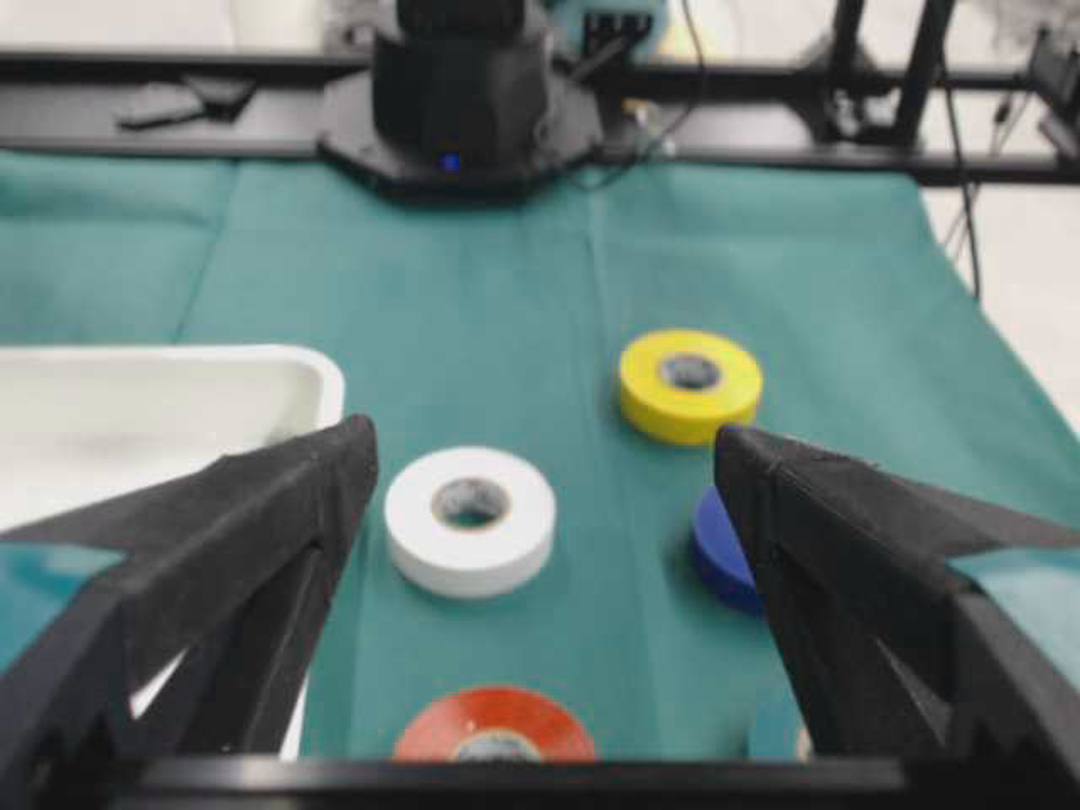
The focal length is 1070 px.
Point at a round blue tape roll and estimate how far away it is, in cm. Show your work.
Position in the image: (721, 566)
Endpoints: (699, 507), (738, 607)
Size in the image = √((738 - 699)² + (607 - 507)²) = 107 px
Actual size ≈ 4.9 cm
Depth = focal length · actual size / size in the image = 1070 · 4.9 / 107 = 49.0 cm
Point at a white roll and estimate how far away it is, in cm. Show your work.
Position in the image: (469, 510)
Endpoints: (387, 523), (554, 523)
Size in the image = 554 - 387 = 167 px
Actual size ≈ 7.4 cm
Depth = focal length · actual size / size in the image = 1070 · 7.4 / 167 = 47.4 cm
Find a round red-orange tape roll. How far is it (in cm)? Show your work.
Position in the image: (493, 724)
Endpoints: (410, 724), (579, 724)
Size in the image = 579 - 410 = 169 px
Actual size ≈ 6.2 cm
Depth = focal length · actual size / size in the image = 1070 · 6.2 / 169 = 39.3 cm
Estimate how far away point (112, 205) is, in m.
0.713
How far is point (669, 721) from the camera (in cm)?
41.9
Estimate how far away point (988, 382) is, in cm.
60.7
